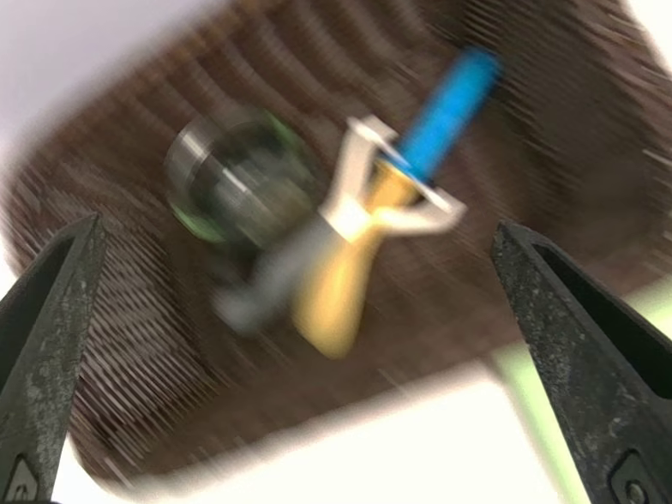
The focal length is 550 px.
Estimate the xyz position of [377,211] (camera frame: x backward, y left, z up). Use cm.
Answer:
(-31.0, -2.1, 2.2)

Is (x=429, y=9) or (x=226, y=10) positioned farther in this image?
(x=429, y=9)

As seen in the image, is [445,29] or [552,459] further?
[445,29]

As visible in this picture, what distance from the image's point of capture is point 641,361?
9.7 centimetres

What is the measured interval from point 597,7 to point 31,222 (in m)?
0.291

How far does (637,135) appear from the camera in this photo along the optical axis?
21.3cm

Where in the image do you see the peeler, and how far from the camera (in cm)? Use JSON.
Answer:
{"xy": [367, 201], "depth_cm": 31.2}

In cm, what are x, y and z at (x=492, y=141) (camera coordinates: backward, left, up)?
(-31.5, -8.3, 6.0)

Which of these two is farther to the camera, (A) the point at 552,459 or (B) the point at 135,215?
(B) the point at 135,215

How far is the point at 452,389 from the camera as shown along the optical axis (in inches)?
12.14

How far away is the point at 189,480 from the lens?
0.239 metres

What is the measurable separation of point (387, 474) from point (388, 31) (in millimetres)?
248

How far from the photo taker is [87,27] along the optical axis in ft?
0.802

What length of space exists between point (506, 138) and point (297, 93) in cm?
12.0

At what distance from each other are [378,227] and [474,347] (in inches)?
4.65

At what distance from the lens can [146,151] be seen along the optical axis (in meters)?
0.329

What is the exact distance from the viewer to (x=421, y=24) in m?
0.320

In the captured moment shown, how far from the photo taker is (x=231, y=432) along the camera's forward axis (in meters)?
0.232
